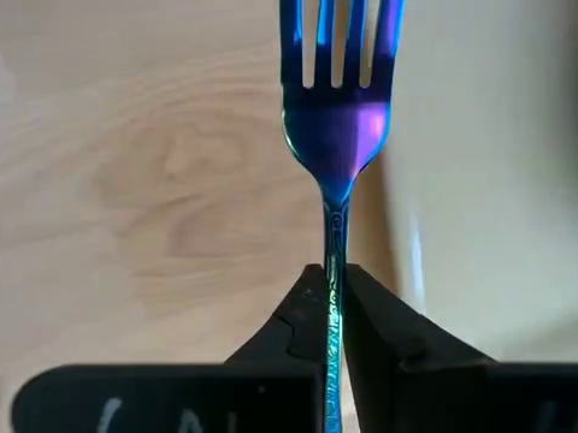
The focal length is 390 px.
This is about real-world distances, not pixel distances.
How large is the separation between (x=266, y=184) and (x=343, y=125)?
0.244 ft

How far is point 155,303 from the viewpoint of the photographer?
0.547 ft

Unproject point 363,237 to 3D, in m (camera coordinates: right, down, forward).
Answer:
(0.036, 0.010, 0.187)

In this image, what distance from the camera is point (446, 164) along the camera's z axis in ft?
0.621

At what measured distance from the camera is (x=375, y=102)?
95 millimetres

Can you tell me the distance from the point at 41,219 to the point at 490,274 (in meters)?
0.224

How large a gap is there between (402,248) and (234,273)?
86 millimetres

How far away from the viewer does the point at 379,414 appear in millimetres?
66

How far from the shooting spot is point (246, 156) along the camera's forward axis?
0.160 meters

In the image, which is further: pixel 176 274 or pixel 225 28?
pixel 176 274

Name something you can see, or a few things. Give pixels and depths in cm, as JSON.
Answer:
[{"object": "fork", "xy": [335, 132], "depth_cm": 9.6}]

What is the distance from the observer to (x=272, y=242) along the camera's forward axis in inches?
6.87

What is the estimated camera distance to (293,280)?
0.603 feet

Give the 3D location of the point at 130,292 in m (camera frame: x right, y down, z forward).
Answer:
(-0.066, 0.032, 0.162)

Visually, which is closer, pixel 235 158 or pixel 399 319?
pixel 399 319

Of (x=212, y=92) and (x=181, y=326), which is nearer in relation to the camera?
(x=212, y=92)

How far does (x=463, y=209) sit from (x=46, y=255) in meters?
0.191

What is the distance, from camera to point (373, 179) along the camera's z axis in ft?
0.590
